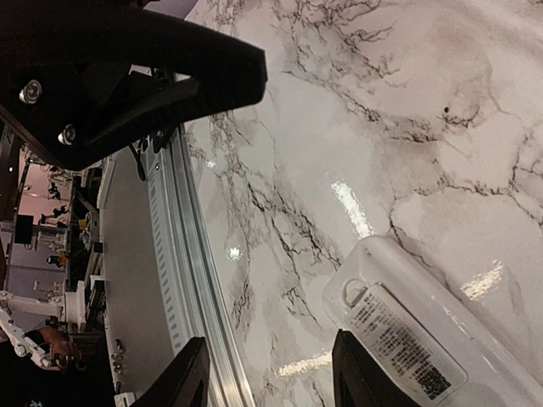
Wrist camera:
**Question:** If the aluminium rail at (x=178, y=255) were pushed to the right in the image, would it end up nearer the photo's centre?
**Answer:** yes

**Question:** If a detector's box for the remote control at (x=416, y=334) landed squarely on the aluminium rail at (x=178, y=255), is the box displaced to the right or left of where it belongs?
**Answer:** left

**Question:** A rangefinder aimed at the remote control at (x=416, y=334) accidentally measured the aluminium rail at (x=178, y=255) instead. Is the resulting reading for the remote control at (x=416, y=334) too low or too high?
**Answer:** too high

